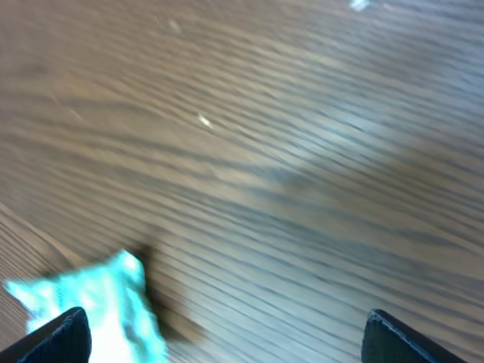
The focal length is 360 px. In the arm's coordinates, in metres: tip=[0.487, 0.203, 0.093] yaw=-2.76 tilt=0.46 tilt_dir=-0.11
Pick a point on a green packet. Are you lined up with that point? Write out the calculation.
Green packet: pixel (103, 288)
Going straight down, the gripper lands at: (303, 226)
Gap right in the picture ≈ -0.127 m
Gap up in the picture ≈ -0.057 m
Picture right, in the arm's axes = (cos(yaw), sin(yaw)) = (cos(-2.76), sin(-2.76)) = (-0.928, -0.372)
Picture up, in the arm's axes = (-sin(yaw), cos(yaw)) = (0.372, -0.928)
Move = gap right · picture right + gap up · picture up = -0.127 · (-0.928, -0.372) + (-0.057) · (0.372, -0.928) = (0.097, 0.100) m
New position = tip + move = (0.487, 0.203) + (0.097, 0.100) = (0.584, 0.303) m
Distance to move = √(0.097² + 0.100²) = 0.139 m
Lined up (within 0.02 m)? 0.139 ≥ 0.02, so no
